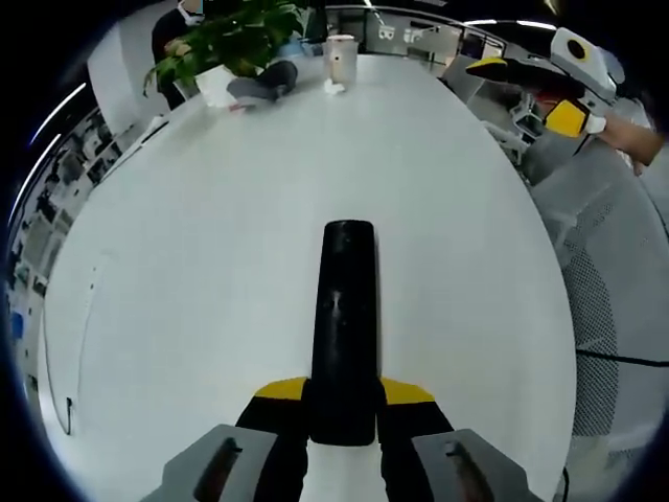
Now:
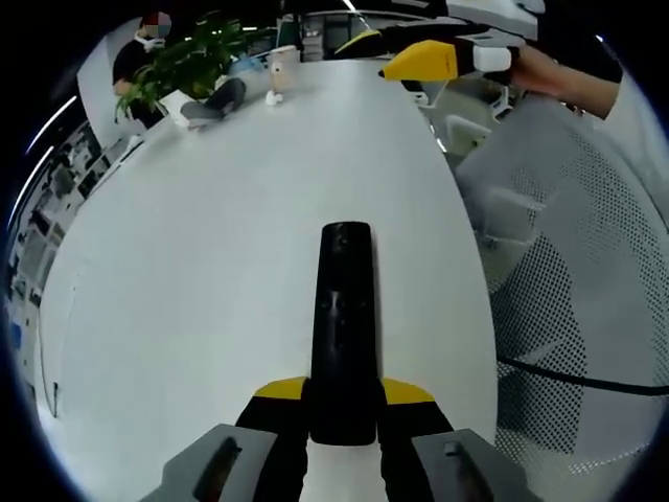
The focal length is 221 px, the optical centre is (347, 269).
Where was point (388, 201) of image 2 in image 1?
[496, 216]
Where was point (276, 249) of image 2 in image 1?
[418, 255]
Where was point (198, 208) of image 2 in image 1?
[288, 196]
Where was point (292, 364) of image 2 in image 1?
[457, 372]
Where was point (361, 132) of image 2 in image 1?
[444, 138]
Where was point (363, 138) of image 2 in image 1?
[450, 145]
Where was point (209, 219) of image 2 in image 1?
[313, 211]
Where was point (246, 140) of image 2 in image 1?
[321, 126]
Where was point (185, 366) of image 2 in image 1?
hidden
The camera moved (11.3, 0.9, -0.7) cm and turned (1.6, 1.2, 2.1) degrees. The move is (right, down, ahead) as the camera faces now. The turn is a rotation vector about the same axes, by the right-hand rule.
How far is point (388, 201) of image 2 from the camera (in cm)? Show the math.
Same point in image 1: (496, 216)
Lens distortion: too large to triangulate
Depth by eye ≈ 20.4 cm
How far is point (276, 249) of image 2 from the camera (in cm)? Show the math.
Same point in image 1: (418, 255)
Lens distortion: small
Corrected for the turn = (418, 255) rotated by (-1.6, -1.2, -2.1) degrees = (412, 259)
Parallax in x = 412 - 276 = 136 px
Pixels from centre = 412 - 347 = 65 px
Depth = (focal length · move right - pixels from centre · move ahead) / parallax = (221 · 11.3 - 65 · (-0.7)) / 136 = (2497.3 - (-45.5)) / 136 = 2542.8 / 136 = 18.7 cm
